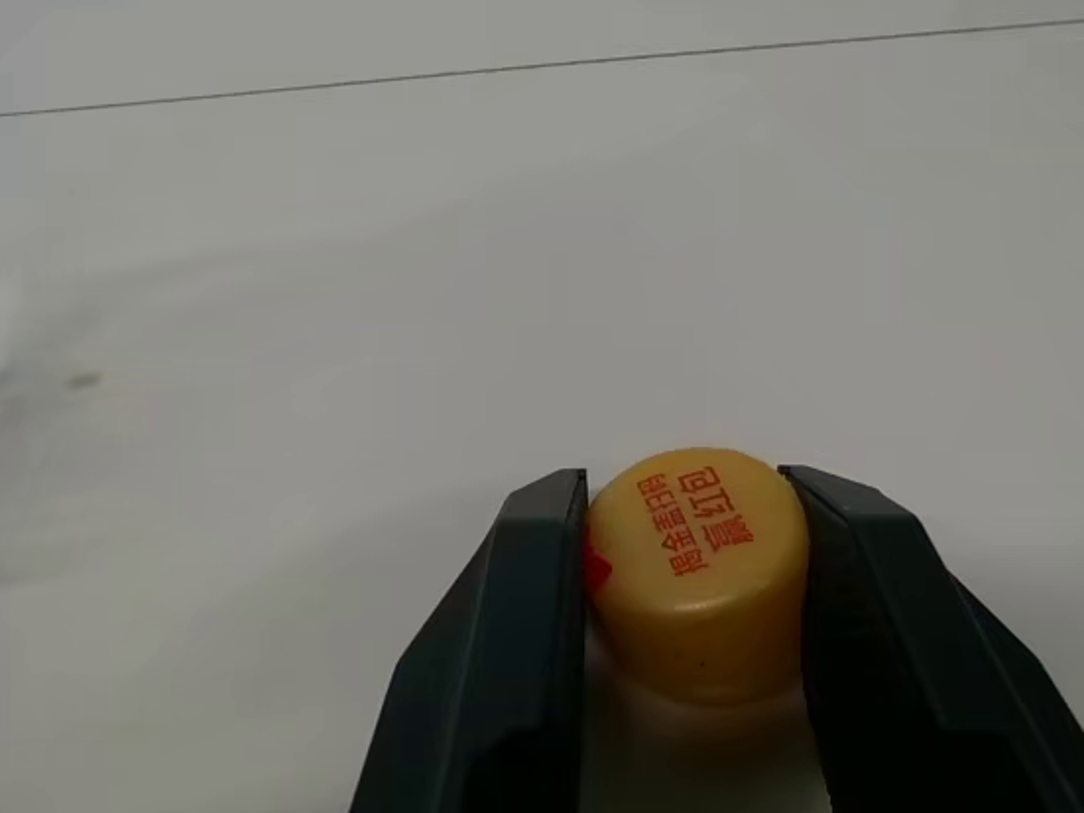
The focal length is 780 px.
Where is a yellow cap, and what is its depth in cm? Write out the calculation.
Position in the image: (697, 556)
Edge pixels: (697, 449), (697, 701)
Size in pixels = 701 − 449 = 252 px
Physical size ≈ 2.9 cm
Depth = focal length × physical size / size in pixels = 780 × 2.9 / 252 = 9.0 cm
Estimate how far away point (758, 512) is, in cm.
8.5
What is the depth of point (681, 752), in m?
0.094
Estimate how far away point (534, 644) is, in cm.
6.4
